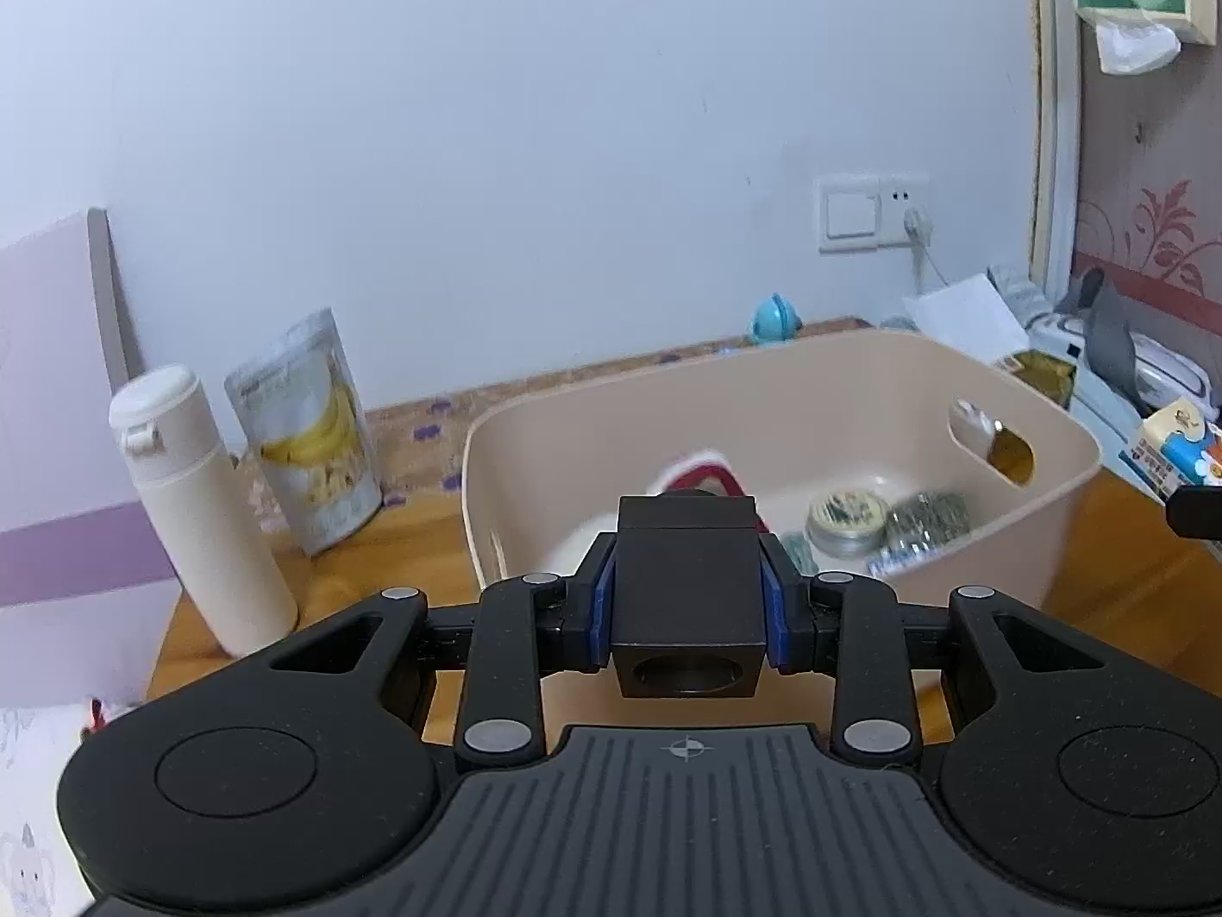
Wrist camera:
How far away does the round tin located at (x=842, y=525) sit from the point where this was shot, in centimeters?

39.1 centimeters

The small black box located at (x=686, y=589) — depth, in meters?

0.123 meters

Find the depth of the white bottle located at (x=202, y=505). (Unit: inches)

11.0 inches

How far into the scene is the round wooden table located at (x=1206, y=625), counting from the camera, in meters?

0.287 meters

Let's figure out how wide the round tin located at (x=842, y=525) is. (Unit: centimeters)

5.0 centimeters

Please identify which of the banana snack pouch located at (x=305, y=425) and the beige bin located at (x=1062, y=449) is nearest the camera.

the beige bin

